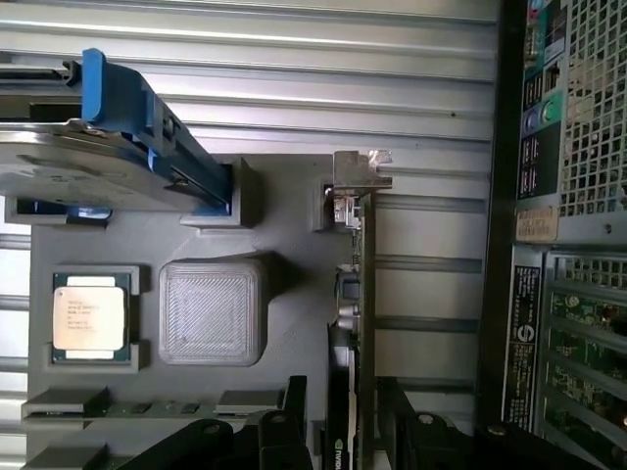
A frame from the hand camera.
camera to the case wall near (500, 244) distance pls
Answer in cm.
Close to 23.4 centimetres.
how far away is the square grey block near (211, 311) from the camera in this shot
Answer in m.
Close to 0.104 metres.
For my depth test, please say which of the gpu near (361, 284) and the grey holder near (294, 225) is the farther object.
It's the grey holder.
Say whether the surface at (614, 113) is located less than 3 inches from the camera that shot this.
No.
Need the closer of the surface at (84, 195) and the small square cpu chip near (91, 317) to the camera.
The surface at (84, 195) is in front.
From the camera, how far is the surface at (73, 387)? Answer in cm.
23.8 centimetres from the camera.
